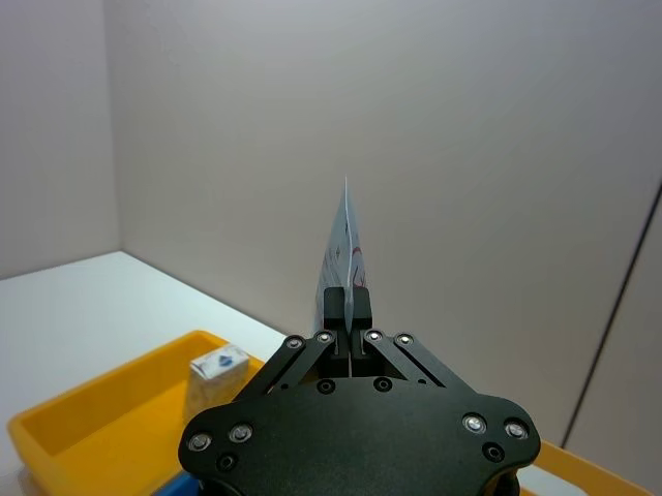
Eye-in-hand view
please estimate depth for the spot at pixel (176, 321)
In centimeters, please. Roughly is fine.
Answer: 70 centimeters
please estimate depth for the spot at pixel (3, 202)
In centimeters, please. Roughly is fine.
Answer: 73 centimeters
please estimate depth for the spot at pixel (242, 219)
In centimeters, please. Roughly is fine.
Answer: 68 centimeters
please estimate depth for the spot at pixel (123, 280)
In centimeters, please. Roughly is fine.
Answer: 80 centimeters
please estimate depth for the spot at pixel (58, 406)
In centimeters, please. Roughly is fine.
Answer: 42 centimeters
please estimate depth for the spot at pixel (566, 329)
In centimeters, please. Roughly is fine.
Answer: 43 centimeters
